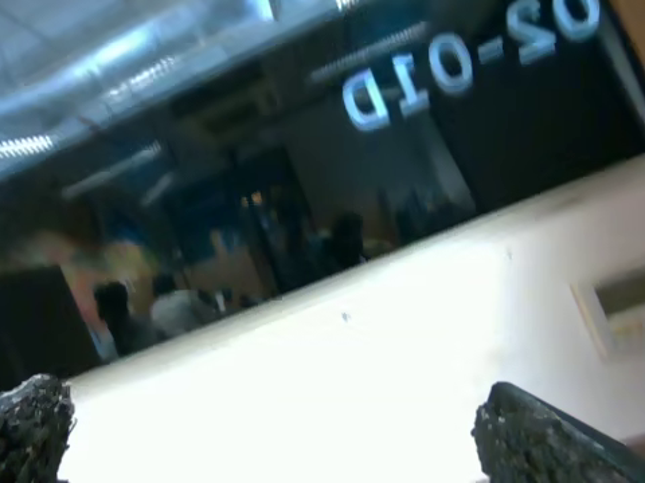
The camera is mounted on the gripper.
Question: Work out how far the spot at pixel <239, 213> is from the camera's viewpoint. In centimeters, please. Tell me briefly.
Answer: 79.8 centimetres.

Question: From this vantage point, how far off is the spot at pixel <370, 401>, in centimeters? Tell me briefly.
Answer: It's 73.3 centimetres away.

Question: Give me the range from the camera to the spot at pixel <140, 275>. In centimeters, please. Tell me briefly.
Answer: It's about 83.0 centimetres away.

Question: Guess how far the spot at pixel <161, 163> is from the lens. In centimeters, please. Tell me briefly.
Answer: Roughly 81.6 centimetres.

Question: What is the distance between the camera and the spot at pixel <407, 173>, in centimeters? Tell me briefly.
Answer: The camera is 76.0 centimetres from the spot at pixel <407, 173>.

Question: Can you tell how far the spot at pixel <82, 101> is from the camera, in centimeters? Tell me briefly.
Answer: Roughly 228.4 centimetres.

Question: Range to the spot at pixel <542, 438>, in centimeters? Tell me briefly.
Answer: Somewhere near 7.9 centimetres.

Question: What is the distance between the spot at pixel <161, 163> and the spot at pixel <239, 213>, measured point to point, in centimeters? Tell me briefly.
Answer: approx 18.7 centimetres

